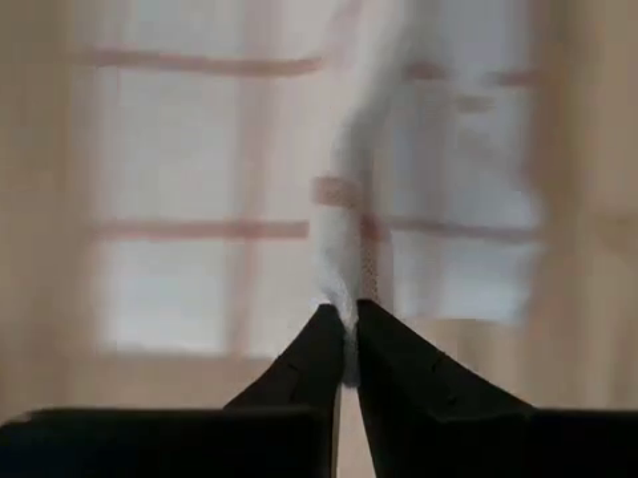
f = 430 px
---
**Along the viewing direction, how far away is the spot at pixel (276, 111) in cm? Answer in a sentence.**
The spot at pixel (276, 111) sits about 19.2 cm away.

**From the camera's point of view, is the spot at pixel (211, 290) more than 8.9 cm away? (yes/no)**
yes

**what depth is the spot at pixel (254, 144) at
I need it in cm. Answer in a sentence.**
The spot at pixel (254, 144) sits about 19.3 cm away.

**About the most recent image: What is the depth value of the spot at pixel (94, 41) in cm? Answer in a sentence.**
It's 18.3 cm away.

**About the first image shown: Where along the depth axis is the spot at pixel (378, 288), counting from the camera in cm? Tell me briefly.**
About 20.4 cm from the camera.

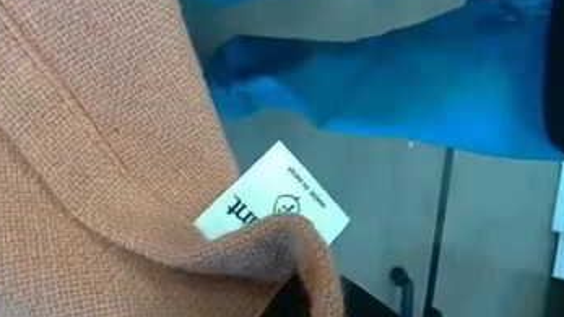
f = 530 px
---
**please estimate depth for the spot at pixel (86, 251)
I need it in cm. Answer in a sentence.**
Its depth is about 12.0 cm.

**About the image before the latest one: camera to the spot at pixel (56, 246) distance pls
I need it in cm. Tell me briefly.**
Approximately 19.2 cm.

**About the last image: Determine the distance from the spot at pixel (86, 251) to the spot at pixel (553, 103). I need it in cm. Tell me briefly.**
Somewhere around 53.8 cm.

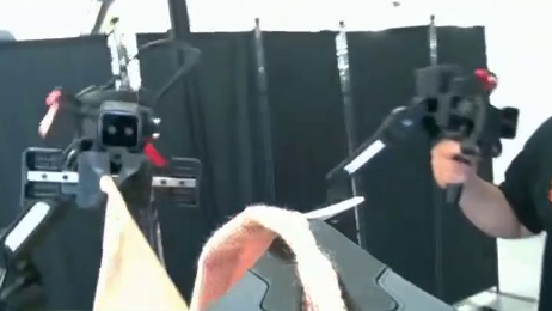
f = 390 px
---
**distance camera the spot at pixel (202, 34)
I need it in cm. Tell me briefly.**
Depth: 145.1 cm.

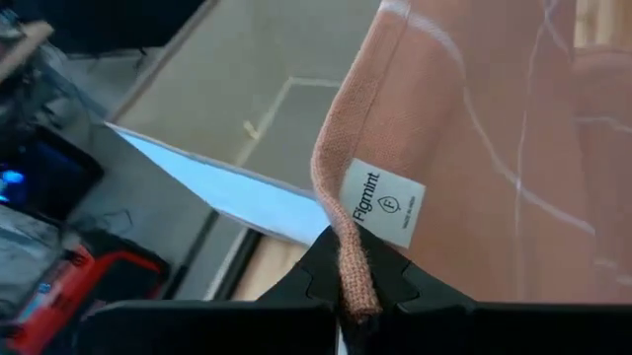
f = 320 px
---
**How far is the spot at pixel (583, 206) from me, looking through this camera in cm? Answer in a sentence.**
It's 31.9 cm away.

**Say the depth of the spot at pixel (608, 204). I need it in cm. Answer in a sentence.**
It's roughly 32.2 cm from the lens.

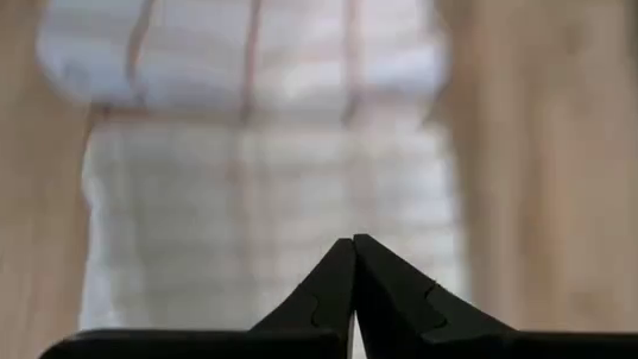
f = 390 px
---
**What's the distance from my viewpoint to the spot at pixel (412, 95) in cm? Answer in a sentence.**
The depth is 27.5 cm.

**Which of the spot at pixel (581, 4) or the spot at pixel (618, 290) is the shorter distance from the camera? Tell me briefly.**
The spot at pixel (618, 290), I think.

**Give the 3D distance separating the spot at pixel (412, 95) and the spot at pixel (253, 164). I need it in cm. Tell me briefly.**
Straight line: 12.3 cm.

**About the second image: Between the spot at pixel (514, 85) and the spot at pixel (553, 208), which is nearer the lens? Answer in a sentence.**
I'd say the spot at pixel (514, 85).

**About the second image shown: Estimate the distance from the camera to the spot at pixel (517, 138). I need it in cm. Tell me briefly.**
59.9 cm, roughly.

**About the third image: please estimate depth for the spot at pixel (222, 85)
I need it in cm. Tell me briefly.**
Depth: 148.7 cm.

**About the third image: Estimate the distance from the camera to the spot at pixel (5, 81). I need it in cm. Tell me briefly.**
117.0 cm.

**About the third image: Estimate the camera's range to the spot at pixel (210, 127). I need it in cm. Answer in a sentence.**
It's 145.8 cm away.

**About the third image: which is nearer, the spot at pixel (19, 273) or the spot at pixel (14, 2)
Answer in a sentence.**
I'd say the spot at pixel (19, 273).

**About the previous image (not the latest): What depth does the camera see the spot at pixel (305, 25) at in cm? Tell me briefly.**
Close to 48.9 cm.

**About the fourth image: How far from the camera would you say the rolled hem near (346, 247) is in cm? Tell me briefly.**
Approximately 8.3 cm.

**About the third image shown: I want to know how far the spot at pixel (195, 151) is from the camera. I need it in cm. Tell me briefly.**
141.7 cm from the camera.

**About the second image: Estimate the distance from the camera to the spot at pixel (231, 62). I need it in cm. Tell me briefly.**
Close to 100.1 cm.

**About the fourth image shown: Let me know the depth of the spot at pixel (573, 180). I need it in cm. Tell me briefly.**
Somewhere near 32.5 cm.

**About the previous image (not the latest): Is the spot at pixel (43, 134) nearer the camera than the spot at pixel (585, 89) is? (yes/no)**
no

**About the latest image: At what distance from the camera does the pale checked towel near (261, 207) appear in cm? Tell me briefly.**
Maybe 23.7 cm.

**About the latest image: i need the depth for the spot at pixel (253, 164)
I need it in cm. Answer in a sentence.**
It's 24.4 cm away.

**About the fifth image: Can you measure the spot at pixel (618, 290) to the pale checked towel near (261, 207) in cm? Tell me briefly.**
Just about 25.1 cm.

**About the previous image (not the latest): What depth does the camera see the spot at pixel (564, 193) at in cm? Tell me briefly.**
Estimated at 31.4 cm.

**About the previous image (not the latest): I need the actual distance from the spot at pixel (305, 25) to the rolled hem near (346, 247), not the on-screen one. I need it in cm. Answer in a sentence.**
That's roughly 48.0 cm.

